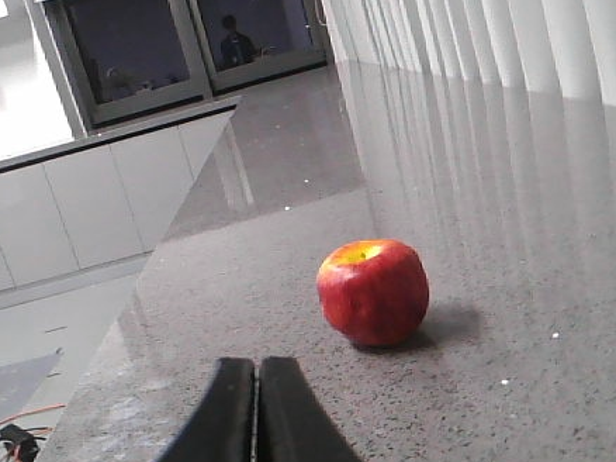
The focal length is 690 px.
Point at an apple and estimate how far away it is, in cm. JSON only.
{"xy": [373, 281], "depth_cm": 42.9}
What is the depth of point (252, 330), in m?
0.548
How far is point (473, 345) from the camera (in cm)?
42.6
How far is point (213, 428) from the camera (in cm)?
9.5
